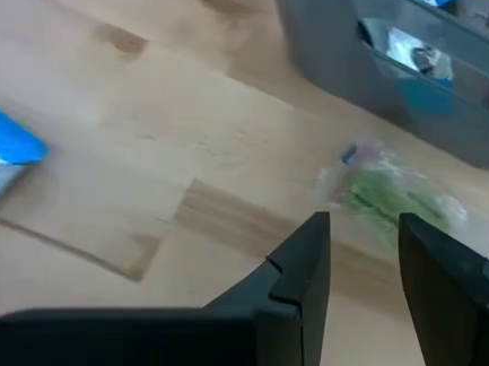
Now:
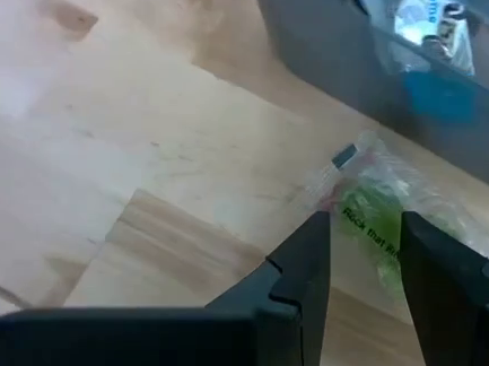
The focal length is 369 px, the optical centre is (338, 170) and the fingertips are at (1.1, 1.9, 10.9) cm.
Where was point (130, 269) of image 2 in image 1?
[195, 241]
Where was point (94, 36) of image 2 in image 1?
[145, 57]
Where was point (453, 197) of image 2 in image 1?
[437, 175]
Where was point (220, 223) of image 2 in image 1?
[261, 202]
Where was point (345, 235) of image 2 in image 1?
[353, 215]
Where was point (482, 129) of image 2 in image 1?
[457, 122]
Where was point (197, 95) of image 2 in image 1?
[230, 101]
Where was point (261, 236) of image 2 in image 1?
[293, 212]
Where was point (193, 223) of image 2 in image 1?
[240, 203]
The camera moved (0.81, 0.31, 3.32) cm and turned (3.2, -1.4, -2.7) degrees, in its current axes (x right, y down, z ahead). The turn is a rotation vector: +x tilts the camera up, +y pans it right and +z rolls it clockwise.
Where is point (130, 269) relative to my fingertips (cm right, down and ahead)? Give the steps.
Same point in image 1: (195, 241)
Lens distortion: small
With the camera's turn undone = (195, 241) rotated by (-3.2, 1.4, 2.7) degrees = (200, 255)
Disparity in x = 200 - 130 = 70 px
Pixels from centre = 200 - 338 = -138 px
Depth = (focal length * move right - pixels from centre * move ahead) / disparity = (369 * 0.81 - (-138) * 3.32) / 70 = (298.89 - (-458.16)) / 70 = 757.05 / 70 = 10.8 cm
Right of the camera = (x - centre x) * depth / focal length = (130 - 338) * 10.8 / 369 = -6.1 cm
Down from the camera = (y - centre y) * depth / focal length = (269 - 170) * 10.8 / 369 = 2.9 cm
From the fingertips = (right, down, depth) - fingertips = (-6.1, 2.9, 10.8) - (1.1, 1.9, 10.9) = (-7.2, 1.0, -0.1) cm
Is that point where the fingertips would close? no
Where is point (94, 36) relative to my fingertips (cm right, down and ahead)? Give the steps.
Same point in image 1: (145, 57)
Lens distortion: small
With the camera's turn undone = (145, 57) rotated by (-3.2, 1.4, 2.7) degrees = (164, 72)
Disparity in x = 164 - 94 = 70 px
Pixels from centre = 164 - 338 = -174 px
Depth = (focal length * move right - pixels from centre * move ahead) / disparity = (369 * 0.81 - (-174) * 3.32) / 70 = (298.89 - (-577.68)) / 70 = 876.57 / 70 = 12.5 cm
Right of the camera = (x - centre x) * depth / focal length = (94 - 338) * 12.5 / 369 = -8.3 cm
Down from the camera = (y - centre y) * depth / focal length = (36 - 170) * 12.5 / 369 = -4.5 cm
From the fingertips = (right, down, depth) - fingertips = (-8.3, -4.5, 12.5) - (1.1, 1.9, 10.9) = (-9.4, -6.4, 1.6) cm
Is that point where the fingertips would close? no
